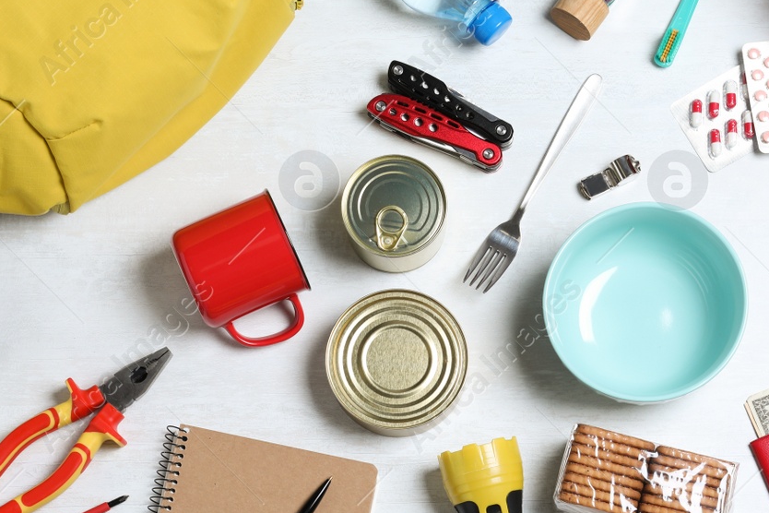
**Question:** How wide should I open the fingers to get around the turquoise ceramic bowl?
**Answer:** 14 centimetres

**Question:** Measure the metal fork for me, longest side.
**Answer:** 17 centimetres

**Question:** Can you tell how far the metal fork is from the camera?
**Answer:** 79 centimetres

